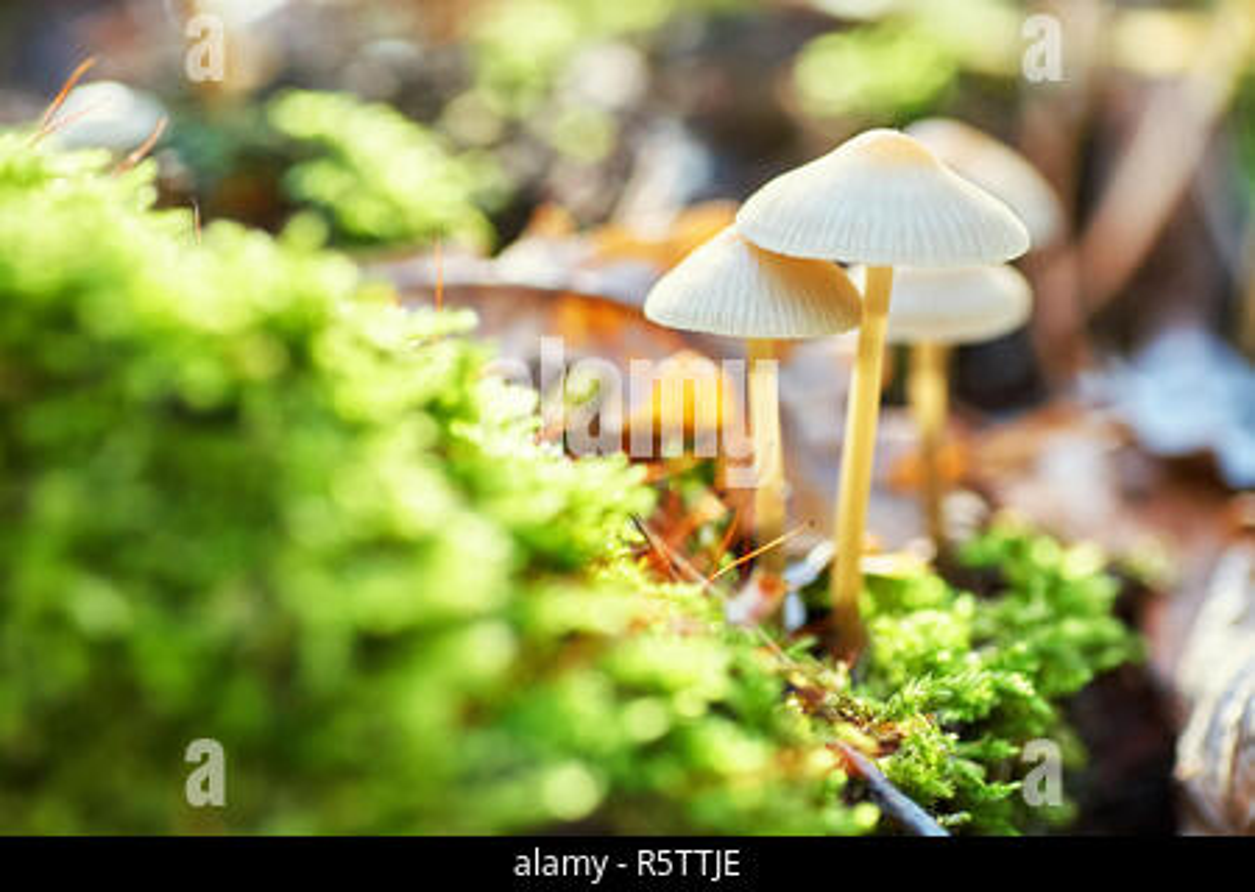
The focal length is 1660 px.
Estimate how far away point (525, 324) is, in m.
0.201
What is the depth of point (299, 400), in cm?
11.1
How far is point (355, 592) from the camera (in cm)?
10.5
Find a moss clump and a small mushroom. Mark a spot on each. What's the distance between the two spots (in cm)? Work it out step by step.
Moss clump: at (983, 673), depth ≈ 14.7 cm
Small mushroom: at (877, 232), depth ≈ 14.0 cm
Difference in the image plane ≈ 3.9 cm
Depth difference = 14.7 − 14.0 = 0.7 cm
Distance = √(difference in the image plane² + depth difference²) = √(3.9² + 0.7²) = 4.0 cm
